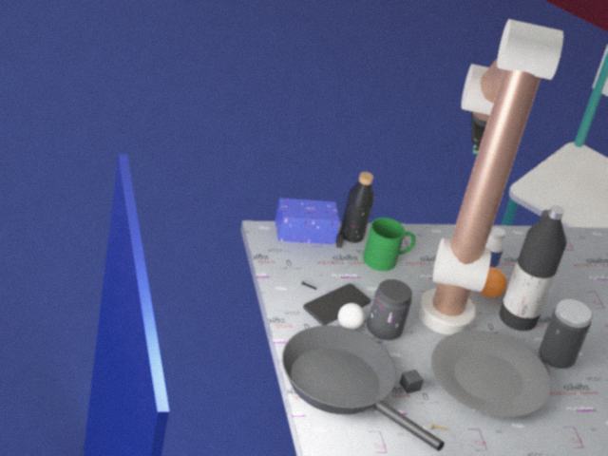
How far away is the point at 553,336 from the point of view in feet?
9.773

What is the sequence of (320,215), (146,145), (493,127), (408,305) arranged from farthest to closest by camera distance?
(146,145) > (320,215) > (408,305) > (493,127)

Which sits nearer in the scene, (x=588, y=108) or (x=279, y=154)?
(x=588, y=108)

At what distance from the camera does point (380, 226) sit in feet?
10.475

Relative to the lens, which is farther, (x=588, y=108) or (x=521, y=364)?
(x=588, y=108)

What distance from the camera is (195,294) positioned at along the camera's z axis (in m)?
4.189

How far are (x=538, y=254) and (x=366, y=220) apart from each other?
17.22 inches

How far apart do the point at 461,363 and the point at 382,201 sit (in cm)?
180.6

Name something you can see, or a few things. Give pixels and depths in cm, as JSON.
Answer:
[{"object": "jar", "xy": [565, 333], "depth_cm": 295.5}, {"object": "ball", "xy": [351, 316], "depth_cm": 296.2}]

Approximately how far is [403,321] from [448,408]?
0.219m

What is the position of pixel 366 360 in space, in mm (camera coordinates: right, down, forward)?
(131, 278, 2922)

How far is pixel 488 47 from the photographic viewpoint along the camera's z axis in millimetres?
5720

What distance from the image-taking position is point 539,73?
266.4 centimetres

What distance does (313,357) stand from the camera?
290.3 centimetres

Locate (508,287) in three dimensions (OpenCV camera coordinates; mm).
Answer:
(453, 131, 3079)

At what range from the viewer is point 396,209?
471.6 centimetres

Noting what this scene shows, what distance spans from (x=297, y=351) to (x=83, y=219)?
5.430 feet

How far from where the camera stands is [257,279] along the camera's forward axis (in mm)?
3078
